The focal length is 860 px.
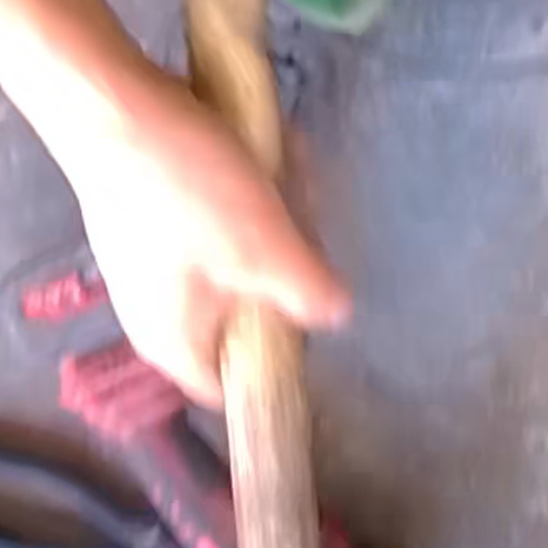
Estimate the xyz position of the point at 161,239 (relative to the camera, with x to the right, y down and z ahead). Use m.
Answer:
(-0.036, -0.011, 0.290)

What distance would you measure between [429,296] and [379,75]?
0.143 m

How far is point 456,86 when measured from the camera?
1.765 ft

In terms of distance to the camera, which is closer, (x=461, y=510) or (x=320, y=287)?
(x=320, y=287)

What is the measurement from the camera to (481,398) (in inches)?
19.20

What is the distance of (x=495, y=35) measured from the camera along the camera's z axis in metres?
0.545

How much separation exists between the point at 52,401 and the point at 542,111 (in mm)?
341

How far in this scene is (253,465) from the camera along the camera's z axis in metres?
0.315

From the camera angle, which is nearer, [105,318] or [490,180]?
[105,318]

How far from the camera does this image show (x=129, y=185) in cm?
28.4

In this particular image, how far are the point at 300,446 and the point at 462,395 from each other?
20.0cm

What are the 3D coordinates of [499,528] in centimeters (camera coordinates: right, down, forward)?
(12.7, 14.3, 46.7)

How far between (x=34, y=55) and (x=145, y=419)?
214mm

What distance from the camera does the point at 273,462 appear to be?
313 mm

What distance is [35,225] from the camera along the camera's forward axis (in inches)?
20.99

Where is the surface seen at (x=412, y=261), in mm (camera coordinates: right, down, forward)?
(83, -7, 511)

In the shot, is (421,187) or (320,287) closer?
(320,287)

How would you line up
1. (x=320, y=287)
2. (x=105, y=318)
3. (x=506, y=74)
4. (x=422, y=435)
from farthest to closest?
(x=506, y=74)
(x=422, y=435)
(x=105, y=318)
(x=320, y=287)

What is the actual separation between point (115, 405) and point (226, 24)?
205 millimetres

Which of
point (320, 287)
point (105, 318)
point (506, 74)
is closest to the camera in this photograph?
point (320, 287)

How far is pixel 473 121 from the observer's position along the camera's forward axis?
53.2cm

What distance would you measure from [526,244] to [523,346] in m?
0.063

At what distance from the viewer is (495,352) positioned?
49.2cm
